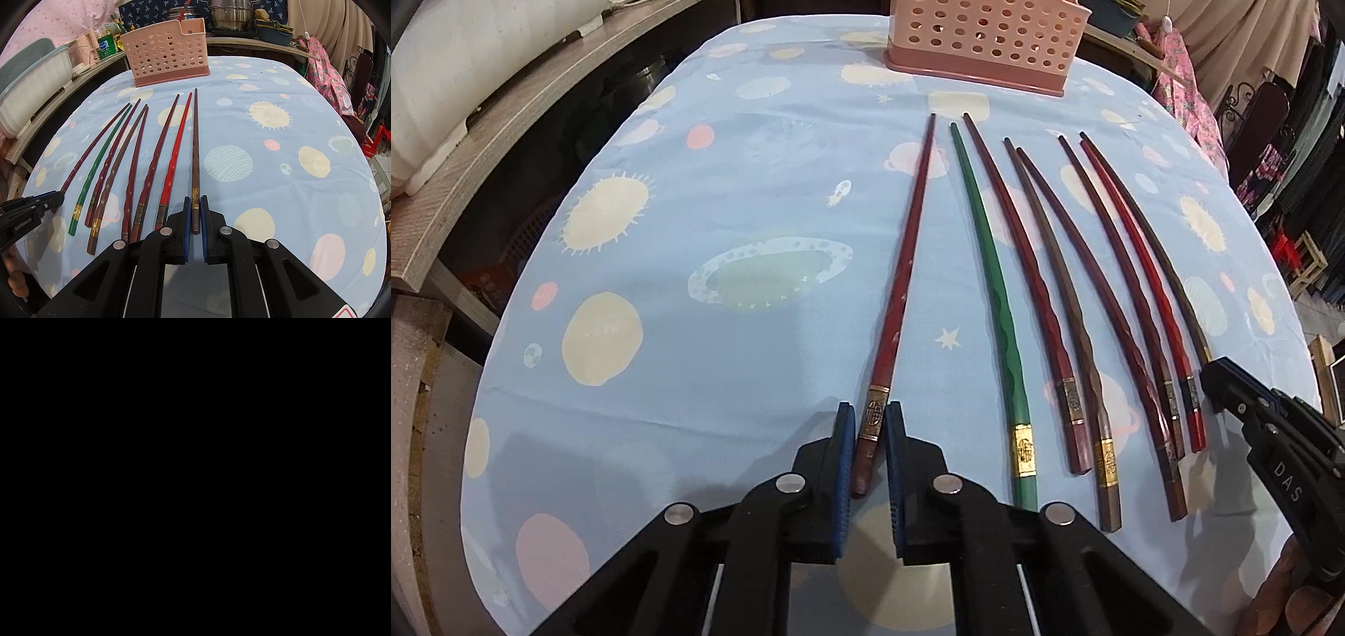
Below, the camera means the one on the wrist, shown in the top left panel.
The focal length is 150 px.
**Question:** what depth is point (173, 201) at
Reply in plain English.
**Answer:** That's 13.3 cm.

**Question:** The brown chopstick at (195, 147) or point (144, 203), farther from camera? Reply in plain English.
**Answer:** It would be the brown chopstick at (195, 147).

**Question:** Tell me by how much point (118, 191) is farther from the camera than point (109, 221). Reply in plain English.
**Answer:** Point (118, 191) sits 2.1 cm further back.

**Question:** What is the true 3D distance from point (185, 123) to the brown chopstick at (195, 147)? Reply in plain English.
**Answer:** Roughly 4.9 cm in a straight line.

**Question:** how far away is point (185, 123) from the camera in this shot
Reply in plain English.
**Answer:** Estimated at 19.7 cm.

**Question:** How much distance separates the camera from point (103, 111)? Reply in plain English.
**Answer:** It's 26.9 cm away.

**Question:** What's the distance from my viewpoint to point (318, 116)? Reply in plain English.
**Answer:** Looks like 18.2 cm.

